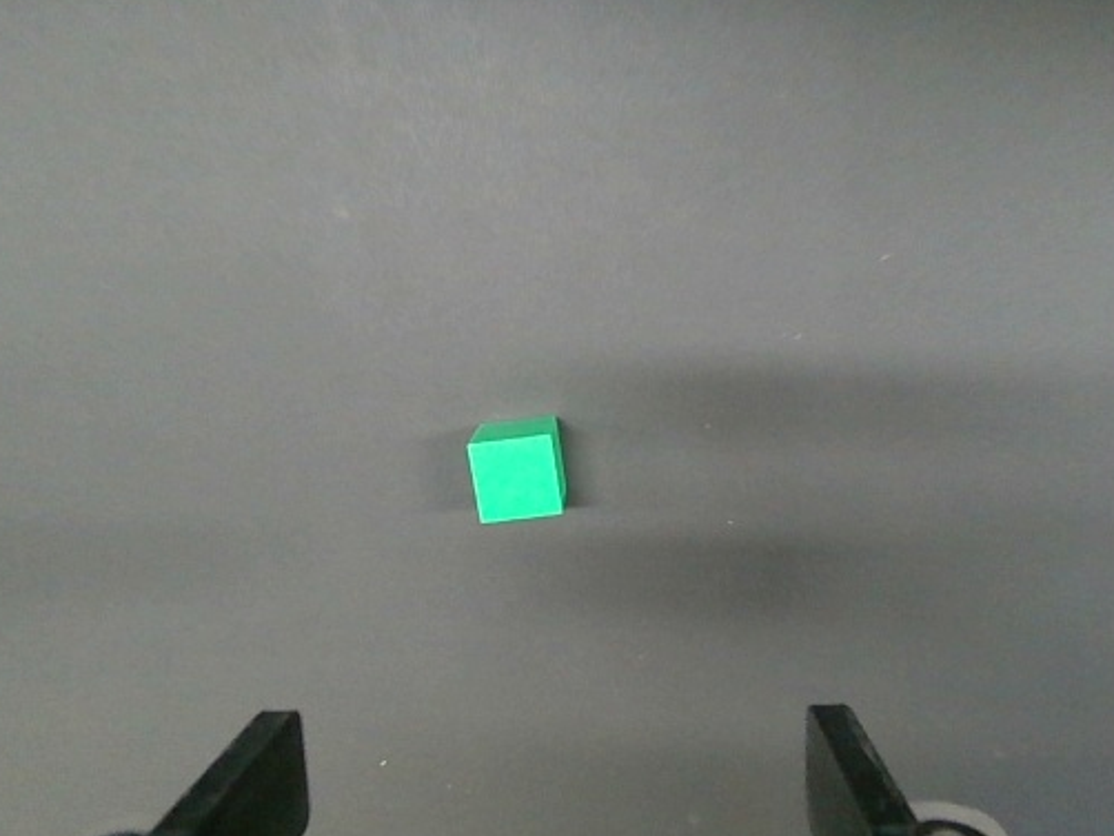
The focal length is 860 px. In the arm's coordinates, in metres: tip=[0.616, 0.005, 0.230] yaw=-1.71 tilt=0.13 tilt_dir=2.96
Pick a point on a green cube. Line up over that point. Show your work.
Green cube: at (513, 457)
Spot straight below the gripper: (592, 471)
Offset right in the picture ≈ -0.031 m
Offset up in the picture ≈ 0.015 m
Picture right, in the arm's axes = (cos(yaw), sin(yaw)) = (cos(-1.71), sin(-1.71)) = (-0.139, -0.990)
Picture up, in the arm's axes = (-sin(yaw), cos(yaw)) = (0.990, -0.139)
Move = offset right × picture right + offset up × picture up = -0.031 × (-0.139, -0.990) + 0.015 × (0.990, -0.139) = (0.019, 0.029) m
Goal = tip + move = (0.616, 0.005) + (0.019, 0.029) = (0.635, 0.034) m
Distance to move = √(0.019² + 0.029²) = 0.035 m
Lined up before the move (within 0.02 m)? 0.035 ≥ 0.02, so no
